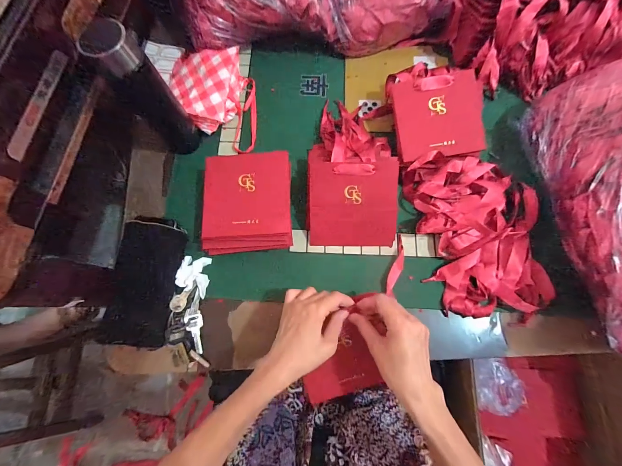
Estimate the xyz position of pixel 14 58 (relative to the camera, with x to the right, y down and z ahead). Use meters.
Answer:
(-0.312, -0.184, 0.278)

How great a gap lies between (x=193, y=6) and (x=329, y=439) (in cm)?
78.3

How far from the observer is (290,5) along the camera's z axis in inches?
18.37

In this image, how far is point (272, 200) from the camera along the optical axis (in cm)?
43.5

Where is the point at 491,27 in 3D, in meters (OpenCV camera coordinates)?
(0.314, -0.360, 0.461)

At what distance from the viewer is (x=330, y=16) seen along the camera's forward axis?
50.2 centimetres

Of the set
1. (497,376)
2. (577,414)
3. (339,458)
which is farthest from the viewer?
(577,414)

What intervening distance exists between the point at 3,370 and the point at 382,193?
45.09 inches

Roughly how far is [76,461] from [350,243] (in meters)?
1.056

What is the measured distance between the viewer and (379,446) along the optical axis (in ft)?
1.404

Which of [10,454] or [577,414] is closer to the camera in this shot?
[577,414]

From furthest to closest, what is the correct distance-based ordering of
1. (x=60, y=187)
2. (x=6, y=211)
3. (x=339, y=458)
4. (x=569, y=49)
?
(x=569, y=49)
(x=339, y=458)
(x=60, y=187)
(x=6, y=211)

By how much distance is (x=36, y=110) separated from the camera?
0.302 meters

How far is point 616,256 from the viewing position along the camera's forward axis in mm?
322

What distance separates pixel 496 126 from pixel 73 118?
67.0 cm

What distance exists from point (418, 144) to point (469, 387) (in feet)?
1.431

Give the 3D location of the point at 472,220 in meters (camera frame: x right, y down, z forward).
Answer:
(0.257, -0.020, 0.420)

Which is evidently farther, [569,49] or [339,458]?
[569,49]

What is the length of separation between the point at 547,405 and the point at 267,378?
2.494 feet

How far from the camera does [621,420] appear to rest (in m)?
0.547

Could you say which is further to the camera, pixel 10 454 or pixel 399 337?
pixel 10 454

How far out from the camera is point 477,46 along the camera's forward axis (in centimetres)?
48.9

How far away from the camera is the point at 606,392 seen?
1.891 feet
